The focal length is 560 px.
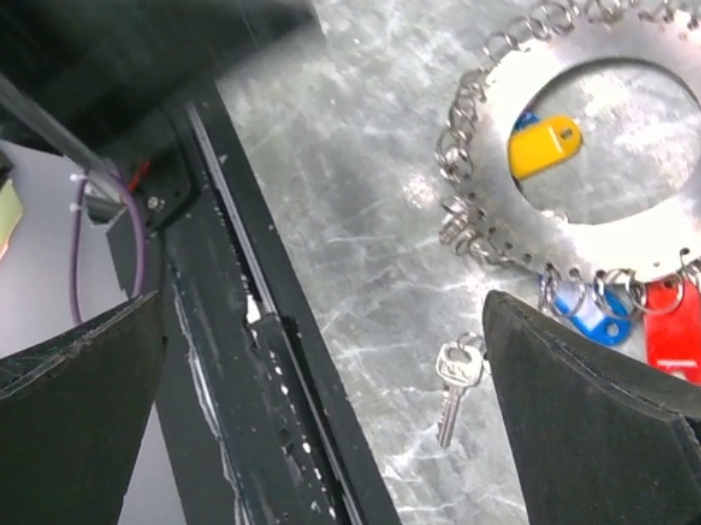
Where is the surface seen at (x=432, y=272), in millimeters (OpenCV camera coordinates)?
(46, 5, 311)

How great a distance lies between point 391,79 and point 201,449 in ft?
0.91

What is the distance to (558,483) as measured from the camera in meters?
0.10

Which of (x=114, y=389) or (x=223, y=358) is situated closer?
(x=114, y=389)

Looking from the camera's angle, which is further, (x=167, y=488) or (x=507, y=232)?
(x=167, y=488)

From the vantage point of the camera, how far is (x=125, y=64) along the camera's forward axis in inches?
6.06

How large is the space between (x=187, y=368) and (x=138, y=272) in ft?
0.33

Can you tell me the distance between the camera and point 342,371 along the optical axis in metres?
0.34

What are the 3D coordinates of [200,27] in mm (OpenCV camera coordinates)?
(-40, -63, 144)

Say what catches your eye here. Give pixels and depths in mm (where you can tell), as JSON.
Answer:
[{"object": "loose silver key", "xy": [452, 387], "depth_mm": 293}, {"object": "keyring", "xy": [615, 245]}]

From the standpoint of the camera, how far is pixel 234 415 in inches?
14.76

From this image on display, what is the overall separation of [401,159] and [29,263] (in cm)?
44.5

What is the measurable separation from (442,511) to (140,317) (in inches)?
8.41

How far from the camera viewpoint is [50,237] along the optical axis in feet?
1.84

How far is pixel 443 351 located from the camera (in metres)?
0.30

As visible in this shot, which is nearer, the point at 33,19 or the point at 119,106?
the point at 33,19

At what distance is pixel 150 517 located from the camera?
40.2cm

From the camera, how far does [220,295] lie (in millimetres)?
404
